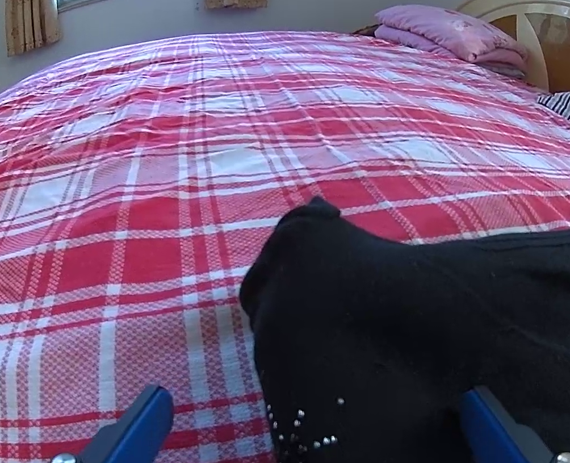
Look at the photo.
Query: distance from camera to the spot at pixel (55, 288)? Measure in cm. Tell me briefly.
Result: About 15.4 cm.
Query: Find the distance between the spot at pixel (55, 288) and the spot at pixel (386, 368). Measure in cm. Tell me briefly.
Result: Roughly 16.4 cm in a straight line.
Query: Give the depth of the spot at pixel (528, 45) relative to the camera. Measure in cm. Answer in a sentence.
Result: Its depth is about 103.1 cm.
